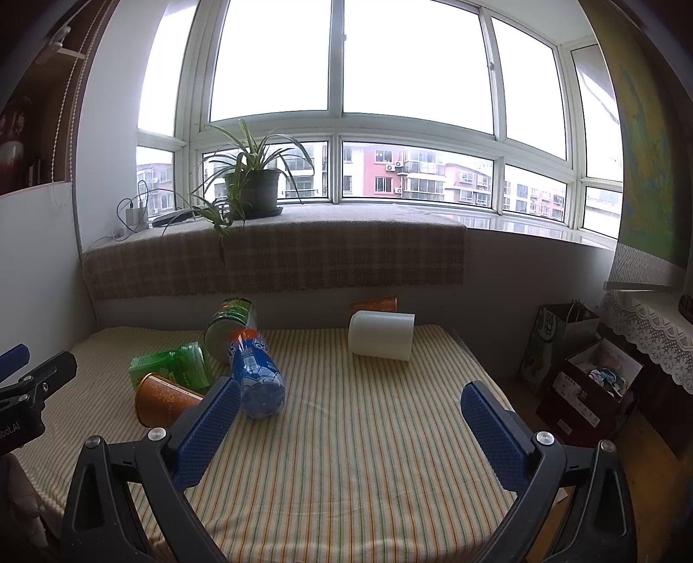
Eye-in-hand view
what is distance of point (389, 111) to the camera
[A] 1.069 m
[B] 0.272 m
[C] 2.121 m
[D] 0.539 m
A

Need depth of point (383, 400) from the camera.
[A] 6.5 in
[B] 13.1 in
B

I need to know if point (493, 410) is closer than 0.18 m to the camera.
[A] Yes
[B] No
A

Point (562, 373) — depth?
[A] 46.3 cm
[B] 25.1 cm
A

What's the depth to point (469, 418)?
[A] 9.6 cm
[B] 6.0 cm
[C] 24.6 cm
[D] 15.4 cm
A

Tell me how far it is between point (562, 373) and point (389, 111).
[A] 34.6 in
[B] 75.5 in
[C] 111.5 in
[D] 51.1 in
D

